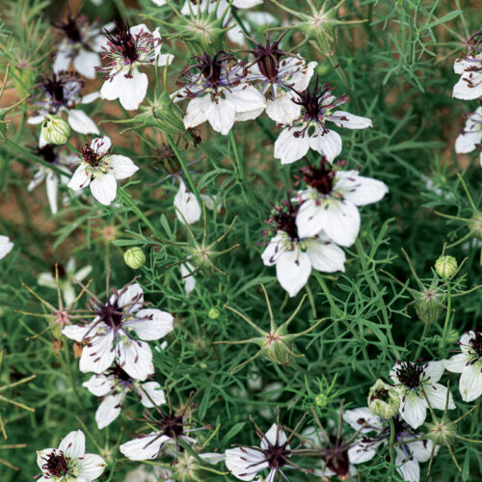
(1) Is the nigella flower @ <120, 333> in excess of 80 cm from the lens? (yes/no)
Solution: no
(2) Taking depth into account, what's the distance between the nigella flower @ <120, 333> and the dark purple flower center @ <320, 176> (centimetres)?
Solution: ~10.2 cm
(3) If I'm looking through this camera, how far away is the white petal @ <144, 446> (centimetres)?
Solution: ~36.5 cm
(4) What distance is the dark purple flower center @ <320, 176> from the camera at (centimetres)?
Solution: ~32.8 cm
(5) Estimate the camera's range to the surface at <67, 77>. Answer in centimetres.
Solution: ~45.7 cm
